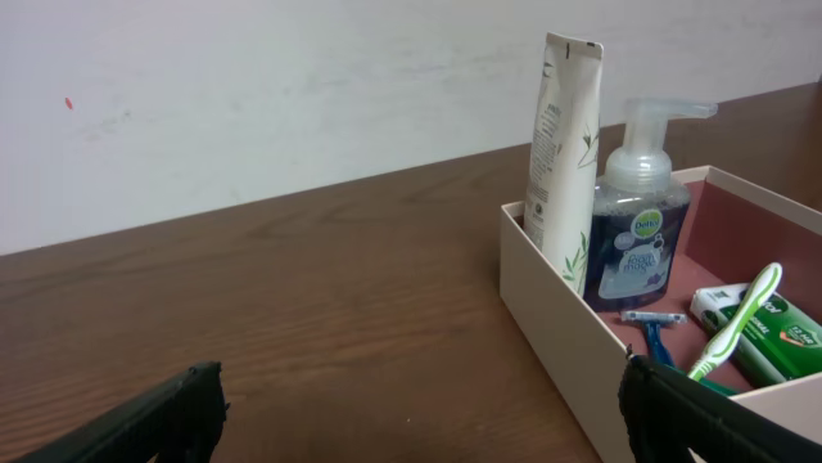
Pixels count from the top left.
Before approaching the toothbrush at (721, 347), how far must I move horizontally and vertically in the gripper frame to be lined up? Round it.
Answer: 20 cm to the right; 11 cm down
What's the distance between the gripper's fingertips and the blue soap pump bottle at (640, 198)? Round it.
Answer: 26 cm
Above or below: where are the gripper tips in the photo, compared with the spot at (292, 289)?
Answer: below
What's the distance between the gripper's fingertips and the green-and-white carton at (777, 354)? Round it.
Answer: 28 cm
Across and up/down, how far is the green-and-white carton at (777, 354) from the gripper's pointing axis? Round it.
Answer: 23 cm to the right; 11 cm down
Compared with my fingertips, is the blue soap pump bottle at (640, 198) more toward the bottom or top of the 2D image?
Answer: top
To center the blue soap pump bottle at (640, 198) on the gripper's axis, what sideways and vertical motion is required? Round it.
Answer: 16 cm to the right; 3 cm down
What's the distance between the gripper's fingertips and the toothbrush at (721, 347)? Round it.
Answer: 27 cm
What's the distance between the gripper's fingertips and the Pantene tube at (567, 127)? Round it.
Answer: 20 cm
